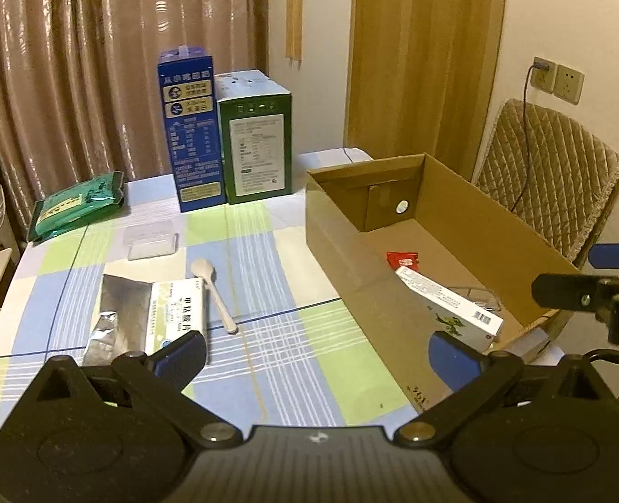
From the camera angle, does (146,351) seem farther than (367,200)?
No

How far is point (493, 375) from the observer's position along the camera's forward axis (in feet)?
0.25

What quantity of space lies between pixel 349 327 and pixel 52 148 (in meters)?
1.56

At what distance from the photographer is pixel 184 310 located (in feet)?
1.31

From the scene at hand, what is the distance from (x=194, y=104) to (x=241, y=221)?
8.55 inches

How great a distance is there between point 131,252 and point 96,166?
3.590 feet

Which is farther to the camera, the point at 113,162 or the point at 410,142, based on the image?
the point at 113,162

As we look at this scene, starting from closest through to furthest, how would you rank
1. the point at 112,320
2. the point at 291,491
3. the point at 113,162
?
1. the point at 291,491
2. the point at 112,320
3. the point at 113,162

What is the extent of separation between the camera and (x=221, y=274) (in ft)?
1.60

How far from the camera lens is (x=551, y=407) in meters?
0.06

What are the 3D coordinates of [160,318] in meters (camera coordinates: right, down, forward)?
(-0.184, 0.082, 0.387)

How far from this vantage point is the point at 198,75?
1.527ft

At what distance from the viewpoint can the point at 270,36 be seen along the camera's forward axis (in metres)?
1.21

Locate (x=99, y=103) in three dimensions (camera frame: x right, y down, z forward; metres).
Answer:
(-0.891, -0.621, 1.146)

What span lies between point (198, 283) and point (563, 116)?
0.89 meters

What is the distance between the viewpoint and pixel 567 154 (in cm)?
63.7

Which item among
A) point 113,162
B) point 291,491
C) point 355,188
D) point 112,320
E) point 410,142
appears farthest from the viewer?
point 113,162

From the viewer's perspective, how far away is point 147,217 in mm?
595

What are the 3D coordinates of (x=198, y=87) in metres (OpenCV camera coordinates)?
(-0.178, -0.260, 0.477)

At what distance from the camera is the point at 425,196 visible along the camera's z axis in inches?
21.64

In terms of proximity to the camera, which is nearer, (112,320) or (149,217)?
(112,320)

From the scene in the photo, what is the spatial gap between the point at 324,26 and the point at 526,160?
0.65 m

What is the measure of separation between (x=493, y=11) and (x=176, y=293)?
105.4 centimetres
